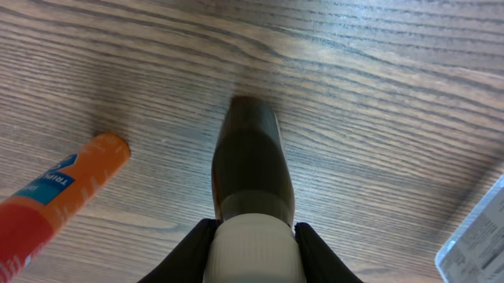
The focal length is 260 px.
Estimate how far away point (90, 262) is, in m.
0.248
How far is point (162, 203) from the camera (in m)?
0.204
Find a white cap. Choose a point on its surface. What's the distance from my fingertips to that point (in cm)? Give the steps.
Where the fingertips would meet: at (251, 232), depth ≈ 9.5 cm
White cap: at (254, 255), depth ≈ 6.8 cm
Ahead = object depth - fingertip depth = 6.8 - 9.5 = -2.7 cm
Right of the fingertips ≈ 0.1 cm
Down from the fingertips ≈ -0.3 cm
Distance = √(ahead² + right² + down²) = √((-2.7)² + 0.1² + (-0.3)²) = 2.7 cm
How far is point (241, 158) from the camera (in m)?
0.107
